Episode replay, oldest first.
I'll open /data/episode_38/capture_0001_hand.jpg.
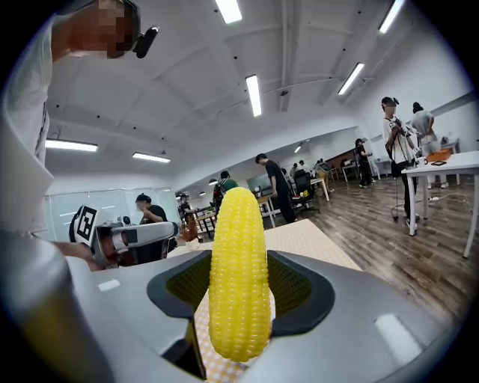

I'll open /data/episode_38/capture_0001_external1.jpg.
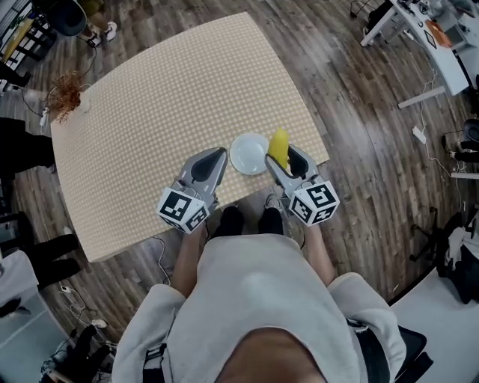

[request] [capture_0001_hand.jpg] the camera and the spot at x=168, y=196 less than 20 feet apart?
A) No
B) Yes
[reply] B
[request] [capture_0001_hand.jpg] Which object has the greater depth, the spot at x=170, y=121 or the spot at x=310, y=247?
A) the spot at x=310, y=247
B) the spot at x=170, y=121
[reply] B
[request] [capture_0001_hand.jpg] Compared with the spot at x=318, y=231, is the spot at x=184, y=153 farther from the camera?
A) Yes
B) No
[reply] A
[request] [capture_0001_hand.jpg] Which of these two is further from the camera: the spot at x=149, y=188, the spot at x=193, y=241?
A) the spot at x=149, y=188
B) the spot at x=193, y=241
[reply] A
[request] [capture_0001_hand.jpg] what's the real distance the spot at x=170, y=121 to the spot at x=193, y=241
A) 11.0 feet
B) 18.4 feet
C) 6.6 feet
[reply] A
